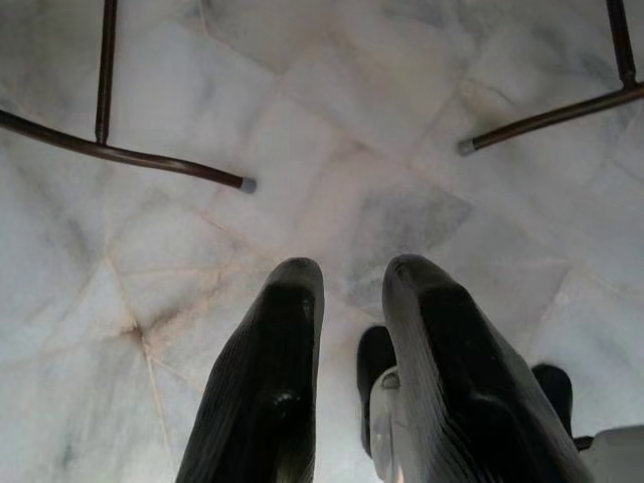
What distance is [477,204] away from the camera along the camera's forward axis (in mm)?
700

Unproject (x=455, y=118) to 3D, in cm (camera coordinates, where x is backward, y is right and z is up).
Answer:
(-74.5, 24.0, 22.7)

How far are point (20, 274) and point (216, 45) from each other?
1.854 feet

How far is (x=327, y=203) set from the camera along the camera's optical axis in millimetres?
714

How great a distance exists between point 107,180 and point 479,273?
2.255 feet

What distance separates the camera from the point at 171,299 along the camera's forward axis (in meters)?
0.70

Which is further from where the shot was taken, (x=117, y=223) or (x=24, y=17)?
(x=24, y=17)

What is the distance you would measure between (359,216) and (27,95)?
2.410ft

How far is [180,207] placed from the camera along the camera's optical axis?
732 millimetres

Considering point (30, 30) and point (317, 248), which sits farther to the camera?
point (30, 30)

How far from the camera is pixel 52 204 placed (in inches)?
29.72

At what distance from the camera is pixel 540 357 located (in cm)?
64.7

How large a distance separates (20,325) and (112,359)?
181mm

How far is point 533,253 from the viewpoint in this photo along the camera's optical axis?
0.68 m

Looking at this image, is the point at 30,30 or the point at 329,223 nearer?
the point at 329,223

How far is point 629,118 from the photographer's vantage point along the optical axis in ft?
2.42

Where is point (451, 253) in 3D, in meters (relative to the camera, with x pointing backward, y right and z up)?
(-0.685, 0.214, -0.019)

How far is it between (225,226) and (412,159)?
35.0cm

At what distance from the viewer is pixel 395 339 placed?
9.1cm

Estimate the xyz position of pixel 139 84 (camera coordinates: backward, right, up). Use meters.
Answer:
(-0.814, -0.370, 0.317)
